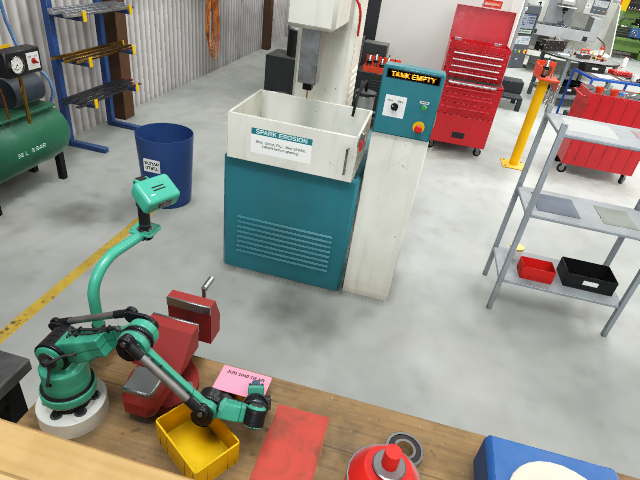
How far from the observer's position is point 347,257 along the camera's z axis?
299.7 cm

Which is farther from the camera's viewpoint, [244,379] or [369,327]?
[369,327]

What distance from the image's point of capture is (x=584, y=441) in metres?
2.26

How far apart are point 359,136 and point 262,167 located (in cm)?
60.1

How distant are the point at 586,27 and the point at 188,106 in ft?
31.87

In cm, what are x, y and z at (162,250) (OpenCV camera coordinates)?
(-106.4, 7.1, 314.0)

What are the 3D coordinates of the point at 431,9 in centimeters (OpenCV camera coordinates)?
(127.2, -262.9, 529.9)

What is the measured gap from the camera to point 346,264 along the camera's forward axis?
10.038 feet

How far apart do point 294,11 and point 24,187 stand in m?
2.63

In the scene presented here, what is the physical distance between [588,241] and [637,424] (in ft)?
6.55

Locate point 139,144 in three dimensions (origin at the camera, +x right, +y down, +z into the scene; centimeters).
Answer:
(-129.7, -68.6, 334.0)

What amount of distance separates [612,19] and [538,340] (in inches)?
439.08

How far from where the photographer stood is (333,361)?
249.4 cm

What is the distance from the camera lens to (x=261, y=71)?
7.58 meters

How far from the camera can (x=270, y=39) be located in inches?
355.67

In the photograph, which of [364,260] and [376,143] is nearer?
[376,143]

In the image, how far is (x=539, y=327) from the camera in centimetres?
295.0

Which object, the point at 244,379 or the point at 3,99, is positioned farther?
the point at 3,99

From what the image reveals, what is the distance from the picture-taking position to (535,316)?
3.04 m

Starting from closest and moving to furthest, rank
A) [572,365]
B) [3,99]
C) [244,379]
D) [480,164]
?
[244,379] → [572,365] → [3,99] → [480,164]

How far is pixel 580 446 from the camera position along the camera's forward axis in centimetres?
223.3

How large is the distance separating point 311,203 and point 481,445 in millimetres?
1833

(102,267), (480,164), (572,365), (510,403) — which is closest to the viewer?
(102,267)
